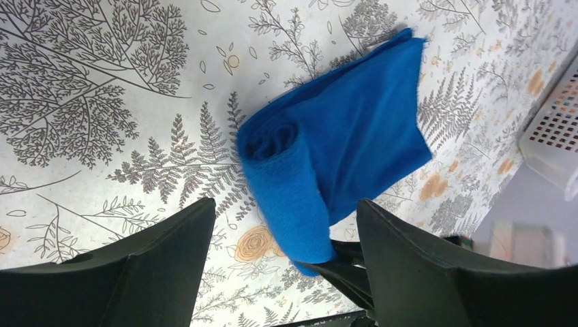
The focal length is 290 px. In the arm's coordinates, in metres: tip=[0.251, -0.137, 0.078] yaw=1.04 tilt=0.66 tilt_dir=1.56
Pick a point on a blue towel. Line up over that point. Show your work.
Blue towel: pixel (341, 143)
Going straight down, the gripper lands at: (231, 152)
Gap right in the image ≈ 0.096 m
Gap up in the image ≈ -0.020 m (measured in the arm's xy plane; from this camera angle, the point appears above the landing spot)
Image right, in the arm's axes = (cos(yaw), sin(yaw)) = (cos(1.04), sin(1.04)) = (0.506, 0.862)
Image up, in the arm's axes = (-sin(yaw), cos(yaw)) = (-0.862, 0.506)
Move = gap right × image right + gap up × image up = 0.096 × (0.506, 0.862) + (-0.020) × (-0.862, 0.506) = (0.066, 0.073) m
Target = tip + move = (0.251, -0.137) + (0.066, 0.073) = (0.317, -0.064) m
Distance to move = √(0.066² + 0.073²) = 0.098 m
Lined up to begin with (within 0.02 m)? 0.098 ≥ 0.02, so no
